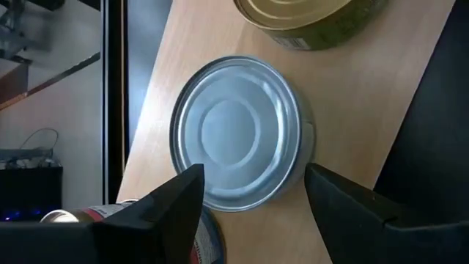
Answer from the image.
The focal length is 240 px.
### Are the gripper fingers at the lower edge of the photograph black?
Yes, the gripper fingers are black.

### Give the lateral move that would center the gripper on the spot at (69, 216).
left: 3.7 inches

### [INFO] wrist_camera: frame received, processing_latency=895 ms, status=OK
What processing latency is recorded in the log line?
895 ms

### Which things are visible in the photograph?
Several tins, a light brown surface, black gripper fingers

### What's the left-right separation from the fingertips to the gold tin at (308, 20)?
right: 1.0 inches

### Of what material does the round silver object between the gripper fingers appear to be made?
Metal

